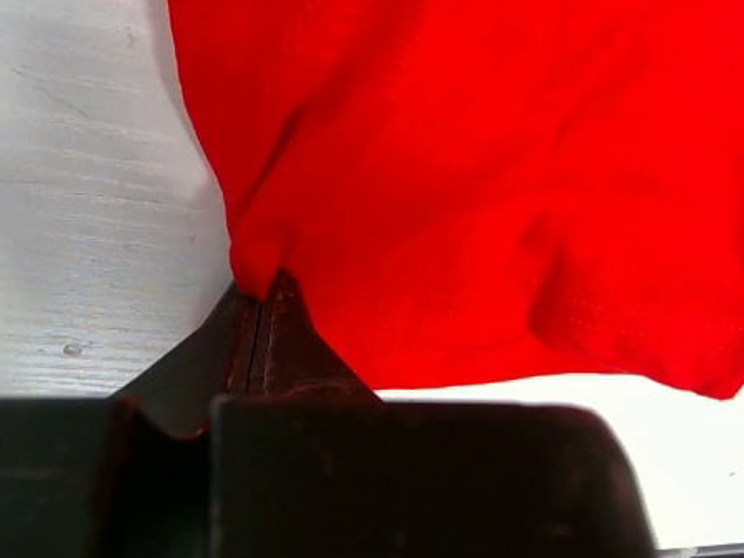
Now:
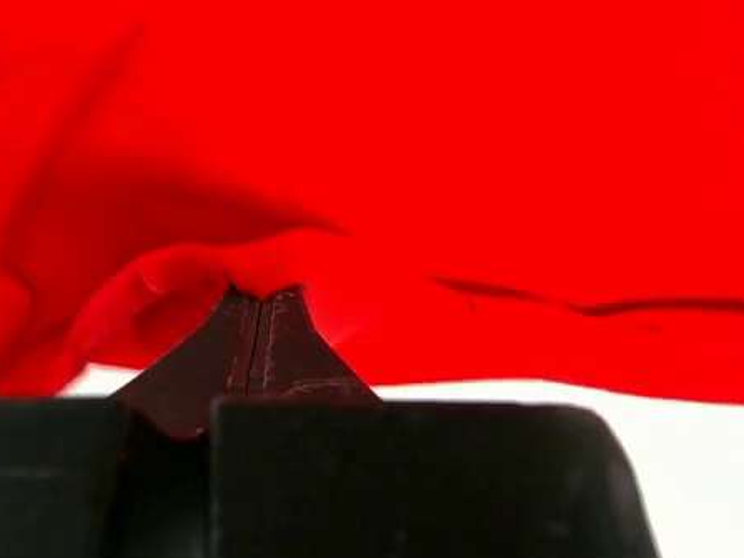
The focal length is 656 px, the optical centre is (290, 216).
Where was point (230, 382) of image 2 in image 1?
on the gripper
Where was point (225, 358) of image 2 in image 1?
on the gripper
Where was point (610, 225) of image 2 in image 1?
out of view
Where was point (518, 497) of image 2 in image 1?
on the gripper
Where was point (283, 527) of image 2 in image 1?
on the gripper
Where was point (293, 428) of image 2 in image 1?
on the gripper
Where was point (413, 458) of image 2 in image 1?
on the gripper
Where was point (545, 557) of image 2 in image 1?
on the gripper
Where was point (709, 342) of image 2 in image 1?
out of view
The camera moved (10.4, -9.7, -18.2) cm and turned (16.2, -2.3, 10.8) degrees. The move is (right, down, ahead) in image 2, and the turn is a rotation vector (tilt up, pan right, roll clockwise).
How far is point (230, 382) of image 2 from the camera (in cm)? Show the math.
In image 1: it moves with the camera, so can't triangulate
Depth ≈ 8.5 cm
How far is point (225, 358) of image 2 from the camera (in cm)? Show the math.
In image 1: it moves with the camera, so can't triangulate
Depth ≈ 9.4 cm
